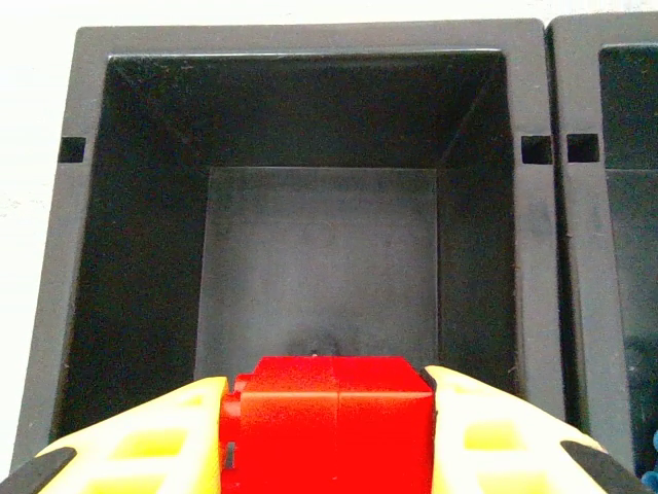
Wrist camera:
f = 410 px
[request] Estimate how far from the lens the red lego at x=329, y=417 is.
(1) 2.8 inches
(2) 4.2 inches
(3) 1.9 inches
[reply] (1) 2.8 inches
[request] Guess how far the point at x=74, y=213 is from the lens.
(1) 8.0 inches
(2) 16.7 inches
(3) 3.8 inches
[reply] (3) 3.8 inches
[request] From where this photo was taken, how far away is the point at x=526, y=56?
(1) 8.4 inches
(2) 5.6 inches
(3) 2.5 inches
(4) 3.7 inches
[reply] (4) 3.7 inches
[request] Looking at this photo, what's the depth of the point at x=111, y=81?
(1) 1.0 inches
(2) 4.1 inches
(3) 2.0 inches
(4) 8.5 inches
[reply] (2) 4.1 inches
